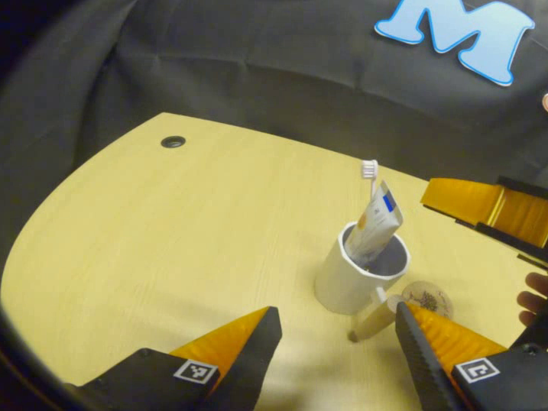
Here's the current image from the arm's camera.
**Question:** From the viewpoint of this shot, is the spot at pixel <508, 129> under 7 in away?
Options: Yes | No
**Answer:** No

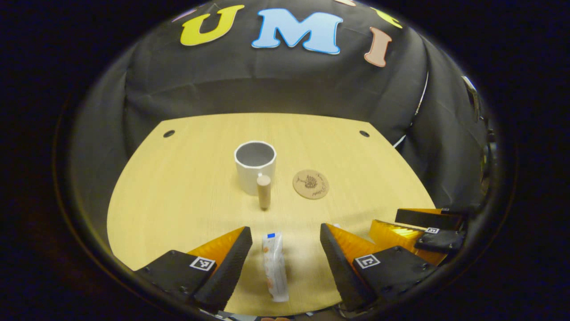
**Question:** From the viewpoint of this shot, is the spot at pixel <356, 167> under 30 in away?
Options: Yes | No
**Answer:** Yes

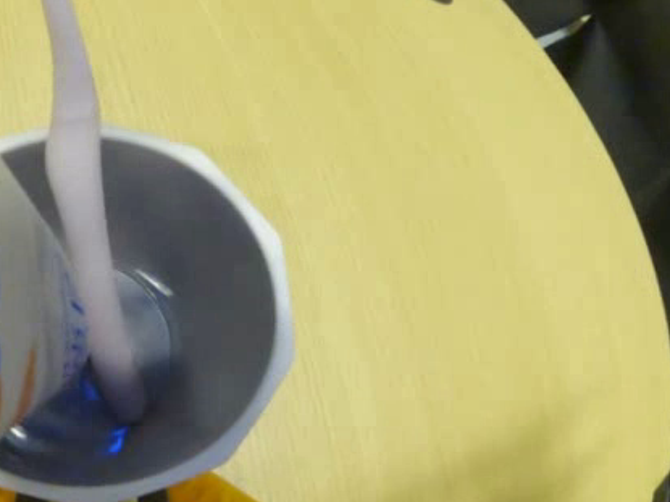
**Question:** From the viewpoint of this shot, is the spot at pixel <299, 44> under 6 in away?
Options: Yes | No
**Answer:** No

